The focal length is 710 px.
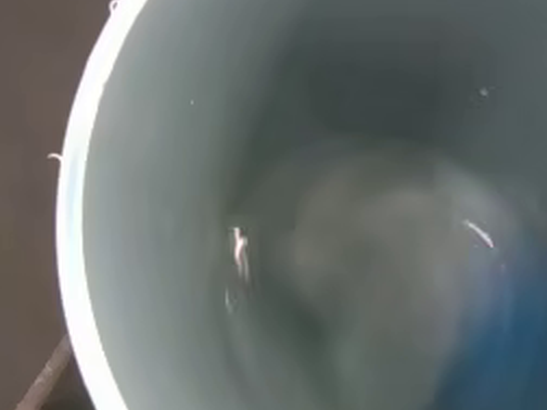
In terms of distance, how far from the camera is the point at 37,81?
35.8 cm

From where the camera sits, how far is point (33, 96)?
0.356 metres

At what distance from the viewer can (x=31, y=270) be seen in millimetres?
340

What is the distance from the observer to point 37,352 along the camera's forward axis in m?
0.335

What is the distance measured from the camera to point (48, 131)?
1.171 feet

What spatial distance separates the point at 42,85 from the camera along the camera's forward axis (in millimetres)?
360
